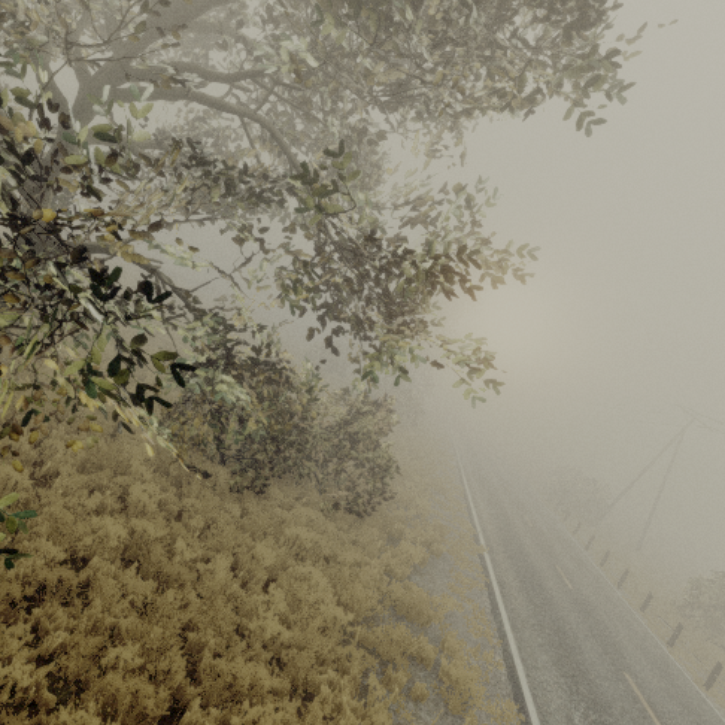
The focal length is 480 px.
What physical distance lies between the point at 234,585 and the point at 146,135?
7.23 m

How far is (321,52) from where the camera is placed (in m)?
6.70

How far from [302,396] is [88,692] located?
626cm

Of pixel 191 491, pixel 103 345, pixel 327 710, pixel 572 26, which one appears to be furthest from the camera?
pixel 191 491

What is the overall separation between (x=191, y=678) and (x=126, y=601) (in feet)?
4.46

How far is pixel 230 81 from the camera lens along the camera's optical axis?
8.24m

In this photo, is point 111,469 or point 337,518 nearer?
point 111,469

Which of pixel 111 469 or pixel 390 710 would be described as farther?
pixel 111 469

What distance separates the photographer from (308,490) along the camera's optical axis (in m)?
14.9

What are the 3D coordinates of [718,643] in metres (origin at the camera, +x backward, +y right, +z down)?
(-23.94, 16.17, 12.77)

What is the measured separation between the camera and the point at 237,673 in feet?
21.1

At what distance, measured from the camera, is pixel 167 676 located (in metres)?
6.00

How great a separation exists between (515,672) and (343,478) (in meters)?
7.04

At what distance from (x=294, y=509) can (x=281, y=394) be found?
335cm

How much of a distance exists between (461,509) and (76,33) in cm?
2167

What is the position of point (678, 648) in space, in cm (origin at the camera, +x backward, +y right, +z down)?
(-1988, 1195, 1083)

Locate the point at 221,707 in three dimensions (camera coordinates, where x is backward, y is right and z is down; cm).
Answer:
(-651, -189, 453)

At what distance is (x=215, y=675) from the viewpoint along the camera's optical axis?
657 cm

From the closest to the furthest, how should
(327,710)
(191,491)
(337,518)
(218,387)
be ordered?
1. (327,710)
2. (218,387)
3. (191,491)
4. (337,518)

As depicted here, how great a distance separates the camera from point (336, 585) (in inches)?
405

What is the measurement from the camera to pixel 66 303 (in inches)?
148

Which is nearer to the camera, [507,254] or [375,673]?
[507,254]
